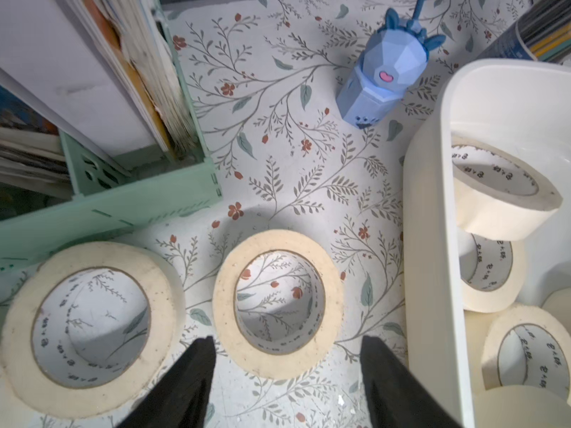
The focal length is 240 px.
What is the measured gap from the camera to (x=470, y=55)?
0.344 m

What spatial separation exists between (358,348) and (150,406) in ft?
0.741

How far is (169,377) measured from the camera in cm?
7.2

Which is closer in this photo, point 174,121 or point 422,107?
point 174,121

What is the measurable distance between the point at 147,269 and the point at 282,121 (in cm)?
19.6

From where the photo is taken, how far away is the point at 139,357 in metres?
0.179

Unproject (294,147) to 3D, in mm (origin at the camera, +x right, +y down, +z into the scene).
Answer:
(10, -71, 271)

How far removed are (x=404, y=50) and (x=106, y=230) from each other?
0.288 metres

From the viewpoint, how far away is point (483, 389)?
0.722 feet

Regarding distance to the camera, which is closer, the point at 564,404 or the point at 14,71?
the point at 14,71

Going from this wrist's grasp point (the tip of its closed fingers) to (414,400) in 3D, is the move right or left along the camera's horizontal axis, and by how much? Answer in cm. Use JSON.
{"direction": "right", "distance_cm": 3.4}

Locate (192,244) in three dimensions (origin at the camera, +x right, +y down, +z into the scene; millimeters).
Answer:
(-91, 28, 234)

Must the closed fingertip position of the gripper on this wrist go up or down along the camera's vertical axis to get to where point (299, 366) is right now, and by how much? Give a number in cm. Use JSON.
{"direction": "down", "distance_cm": 6.8}

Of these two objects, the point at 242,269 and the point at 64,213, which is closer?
the point at 64,213

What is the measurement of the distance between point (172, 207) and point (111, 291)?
91mm

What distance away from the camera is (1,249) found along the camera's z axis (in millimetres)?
160

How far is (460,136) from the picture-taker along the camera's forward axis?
0.979 ft

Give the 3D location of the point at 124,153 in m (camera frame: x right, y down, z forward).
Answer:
(-0.135, -0.048, 0.199)

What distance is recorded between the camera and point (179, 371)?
0.075m

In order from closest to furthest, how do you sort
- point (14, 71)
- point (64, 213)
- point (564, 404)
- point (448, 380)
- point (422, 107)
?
1. point (14, 71)
2. point (64, 213)
3. point (448, 380)
4. point (564, 404)
5. point (422, 107)

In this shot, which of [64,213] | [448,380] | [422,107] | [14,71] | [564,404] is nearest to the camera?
[14,71]

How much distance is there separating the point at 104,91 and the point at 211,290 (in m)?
0.167

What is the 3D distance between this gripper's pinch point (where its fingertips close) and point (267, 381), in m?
0.161

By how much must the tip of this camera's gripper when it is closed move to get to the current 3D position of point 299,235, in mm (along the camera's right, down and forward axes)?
(13, -31, 123)

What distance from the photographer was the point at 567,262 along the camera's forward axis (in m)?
0.304

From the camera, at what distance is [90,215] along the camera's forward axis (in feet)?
0.535

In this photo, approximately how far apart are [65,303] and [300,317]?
204 millimetres
